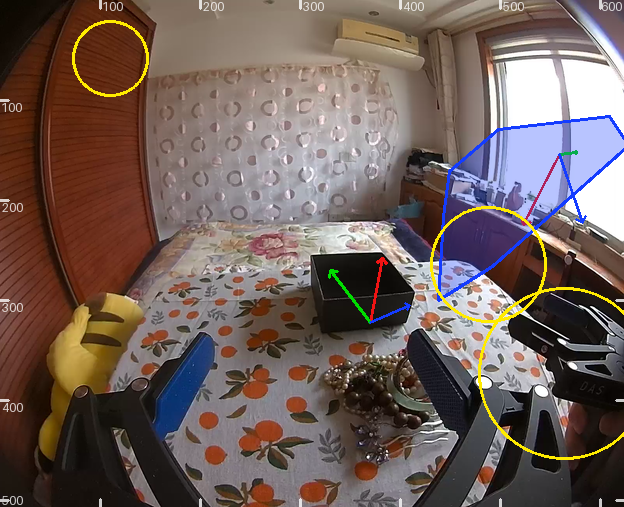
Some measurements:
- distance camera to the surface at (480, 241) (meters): 1.3
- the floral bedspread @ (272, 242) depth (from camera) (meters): 1.3
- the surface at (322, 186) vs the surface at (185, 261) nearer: surface at (185, 261)
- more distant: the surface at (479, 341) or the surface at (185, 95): surface at (185, 95)
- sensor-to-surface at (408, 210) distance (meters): 1.9
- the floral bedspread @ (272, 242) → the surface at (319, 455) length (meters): 1.2
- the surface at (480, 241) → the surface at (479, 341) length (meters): 1.4
